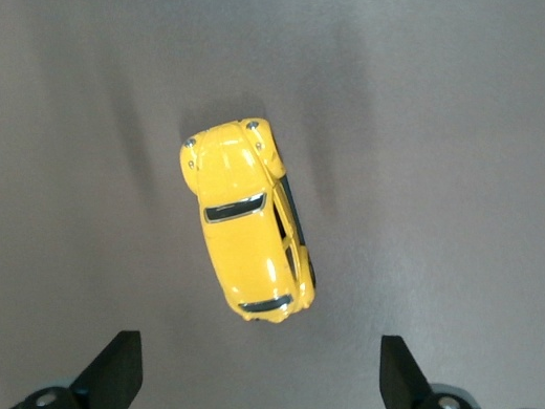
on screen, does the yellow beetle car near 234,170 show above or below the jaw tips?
In the photo, the yellow beetle car near 234,170 is above the jaw tips.

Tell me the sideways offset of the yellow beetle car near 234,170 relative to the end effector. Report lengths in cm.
1.4 centimeters to the left, roughly.

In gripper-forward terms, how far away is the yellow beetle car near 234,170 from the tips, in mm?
Close to 29 millimeters.

